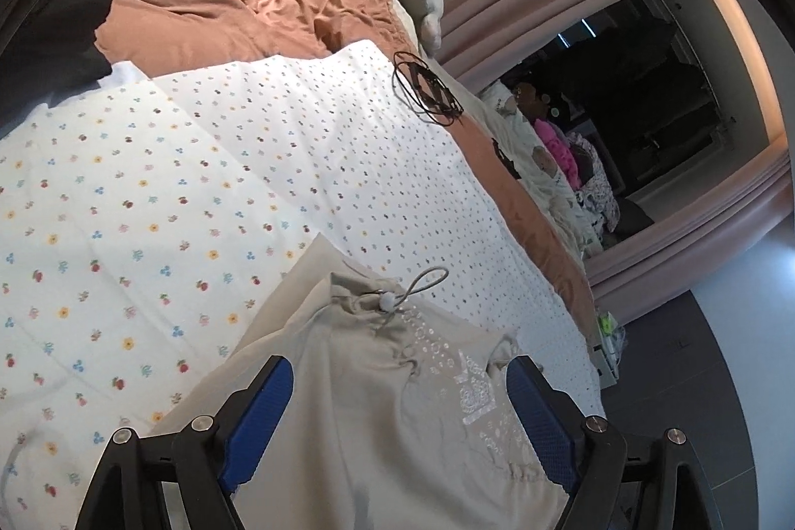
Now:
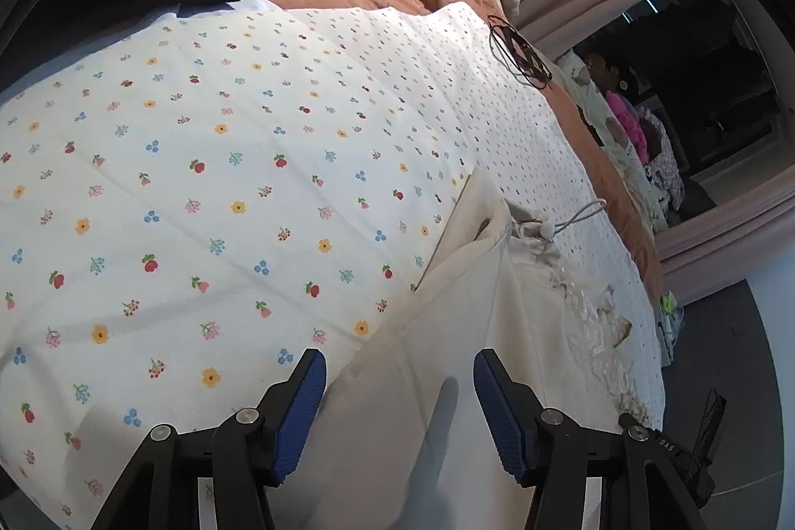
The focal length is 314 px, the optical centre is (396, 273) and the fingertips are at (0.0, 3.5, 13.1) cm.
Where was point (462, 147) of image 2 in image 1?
[312, 210]
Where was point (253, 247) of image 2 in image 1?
[73, 348]
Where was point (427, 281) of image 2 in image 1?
[215, 375]
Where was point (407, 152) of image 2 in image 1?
[225, 234]
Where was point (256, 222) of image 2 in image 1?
[75, 325]
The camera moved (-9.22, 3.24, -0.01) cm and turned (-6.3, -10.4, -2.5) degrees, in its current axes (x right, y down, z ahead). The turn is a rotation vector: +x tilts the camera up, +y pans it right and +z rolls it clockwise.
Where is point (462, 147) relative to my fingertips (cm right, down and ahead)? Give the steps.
Match in image 1: (312, 210)
Lens distortion: too large to triangulate
Depth by eye: about 29.7 cm
Right of the camera: about 6.8 cm
Down from the camera: about -12.9 cm
Offset = (right, down, depth) - fingertips = (6.8, -12.9, 29.7) - (0.0, 3.5, 13.1) = (6.8, -16.4, 16.6) cm
Is that point where the fingertips would close? no
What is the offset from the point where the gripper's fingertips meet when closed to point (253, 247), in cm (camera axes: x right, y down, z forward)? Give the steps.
Match in image 1: (73, 348)
Lens distortion: too large to triangulate
Depth by eye: about 12.8 cm
Right of the camera: about -6.3 cm
Down from the camera: about -1.2 cm
Offset = (right, down, depth) - fingertips = (-6.3, -1.2, 12.8) - (0.0, 3.5, 13.1) = (-6.3, -4.7, -0.3) cm
Is that point where the fingertips would close? no
